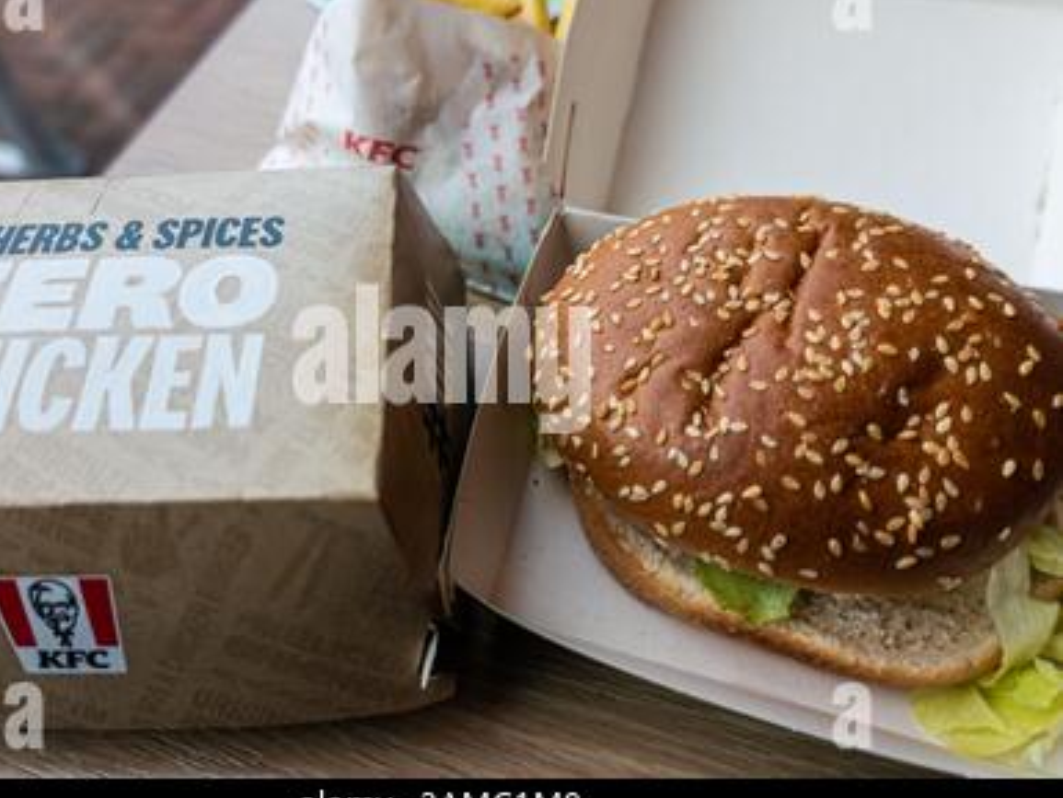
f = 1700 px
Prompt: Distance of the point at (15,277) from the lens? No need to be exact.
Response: 373 mm

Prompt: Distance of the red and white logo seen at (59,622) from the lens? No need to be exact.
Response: 357 mm

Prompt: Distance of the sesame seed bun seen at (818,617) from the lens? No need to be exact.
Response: 381 mm

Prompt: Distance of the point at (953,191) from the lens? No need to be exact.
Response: 455 mm

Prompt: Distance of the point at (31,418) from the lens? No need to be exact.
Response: 349 mm

